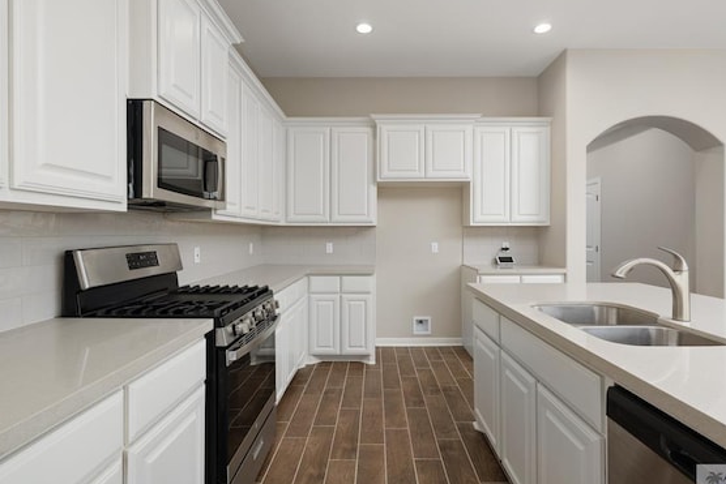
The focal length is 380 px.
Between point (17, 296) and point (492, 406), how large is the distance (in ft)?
7.09

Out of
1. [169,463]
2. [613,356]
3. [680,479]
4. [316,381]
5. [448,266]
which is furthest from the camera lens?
[448,266]

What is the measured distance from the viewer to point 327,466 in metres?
2.17

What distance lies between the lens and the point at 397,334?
443cm

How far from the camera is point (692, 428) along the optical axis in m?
0.77

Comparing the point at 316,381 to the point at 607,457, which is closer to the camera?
the point at 607,457

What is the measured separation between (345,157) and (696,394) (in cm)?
355

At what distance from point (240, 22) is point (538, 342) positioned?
336 cm

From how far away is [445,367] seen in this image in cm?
369

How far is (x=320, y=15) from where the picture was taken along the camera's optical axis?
3.11m

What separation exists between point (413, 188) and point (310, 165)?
1.20m

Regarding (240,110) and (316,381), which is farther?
(316,381)

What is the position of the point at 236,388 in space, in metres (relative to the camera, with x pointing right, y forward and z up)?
(-0.54, 1.69, -0.63)

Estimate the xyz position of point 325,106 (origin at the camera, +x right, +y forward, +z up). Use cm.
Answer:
(-42, 437, 155)

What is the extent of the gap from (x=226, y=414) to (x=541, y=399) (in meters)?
1.24

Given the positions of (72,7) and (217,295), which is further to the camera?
(217,295)

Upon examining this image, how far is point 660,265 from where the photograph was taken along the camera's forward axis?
142 centimetres

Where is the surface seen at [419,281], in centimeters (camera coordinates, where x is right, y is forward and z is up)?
(66, 442, -45)

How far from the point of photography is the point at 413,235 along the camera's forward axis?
174 inches

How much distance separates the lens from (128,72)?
4.93 feet

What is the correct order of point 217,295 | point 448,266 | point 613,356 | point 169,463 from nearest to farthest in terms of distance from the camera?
point 613,356, point 169,463, point 217,295, point 448,266

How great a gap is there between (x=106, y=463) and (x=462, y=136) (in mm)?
3746

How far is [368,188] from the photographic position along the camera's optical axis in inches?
158
